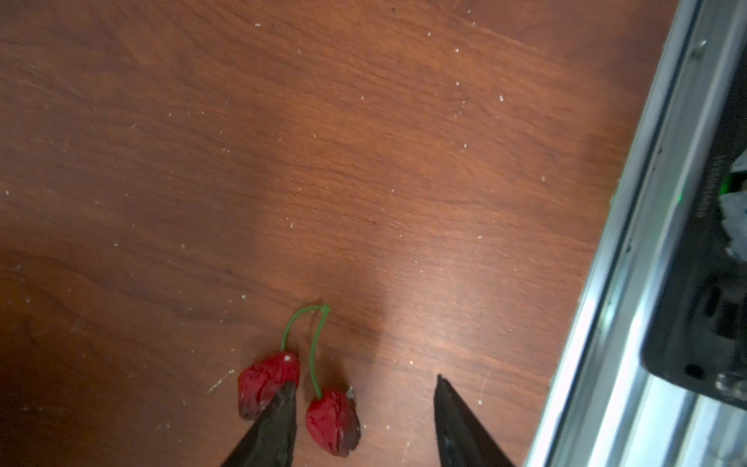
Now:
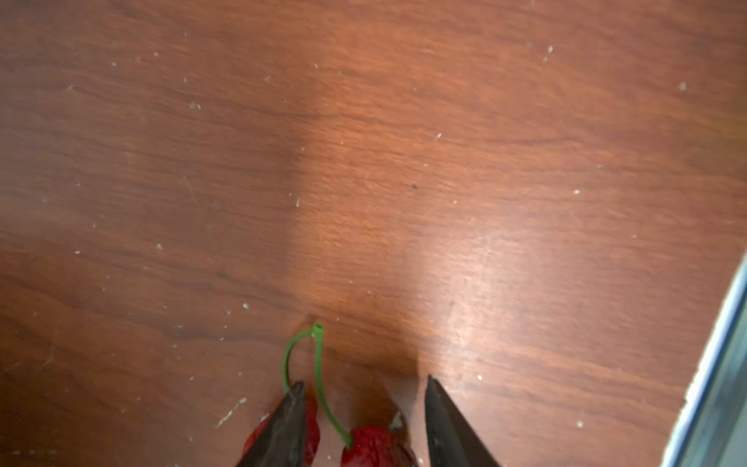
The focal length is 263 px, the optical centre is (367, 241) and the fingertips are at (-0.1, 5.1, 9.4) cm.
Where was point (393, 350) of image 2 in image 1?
[350, 338]
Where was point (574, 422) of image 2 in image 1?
[476, 400]
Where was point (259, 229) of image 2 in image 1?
[261, 240]
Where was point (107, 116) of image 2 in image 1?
[158, 148]
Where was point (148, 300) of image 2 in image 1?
[167, 286]
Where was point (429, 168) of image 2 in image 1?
[384, 211]
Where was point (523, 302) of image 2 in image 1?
[443, 309]
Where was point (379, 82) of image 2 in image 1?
[355, 151]
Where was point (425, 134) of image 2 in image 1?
[383, 188]
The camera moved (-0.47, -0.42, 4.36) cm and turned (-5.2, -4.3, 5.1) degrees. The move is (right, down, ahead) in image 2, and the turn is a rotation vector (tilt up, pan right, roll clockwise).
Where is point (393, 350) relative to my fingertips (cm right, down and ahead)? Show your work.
Same point in image 1: (350, 338)
Lens distortion: small
Corrected for the turn = (350, 338) rotated by (5.2, 4.3, -5.1) degrees = (377, 312)
Parallax in y = 312 - 350 = -38 px
Pixels from centre = 312 - 241 = 71 px
Depth = (focal length * move down - pixels from centre * move ahead) / parallax = (263 * (-0.42) - 71 * 4.36) / (-38) = (-110.46 - 309.56) / (-38) = -420.02 / (-38) = 11.1 cm
Right of the camera: about 1.1 cm
Down from the camera: about 4.3 cm
From the fingertips = (right, down, depth) - fingertips = (1.1, 4.3, 11.1) - (-0.1, 5.1, 9.4) = (1.2, -0.8, 1.7) cm
Between the fingers? no
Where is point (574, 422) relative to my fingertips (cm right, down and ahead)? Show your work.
Same point in image 1: (476, 400)
Lens distortion: small
Corrected for the turn = (476, 400) rotated by (5.2, 4.3, -5.1) degrees = (507, 363)
Parallax in x = 507 - 574 = -67 px
Pixels from centre = 507 - 367 = 140 px
Depth = (focal length * move right - pixels from centre * move ahead) / parallax = (263 * (-0.47) - 140 * 4.36) / (-67) = (-123.61 - 610.4) / (-67) = -734.01 / (-67) = 11.0 cm
Right of the camera: about 8.7 cm
Down from the camera: about 7.1 cm
From the fingertips = (right, down, depth) - fingertips = (8.7, 7.1, 11.0) - (-0.1, 5.1, 9.4) = (8.8, 2.0, 1.6) cm
Between the fingers? no
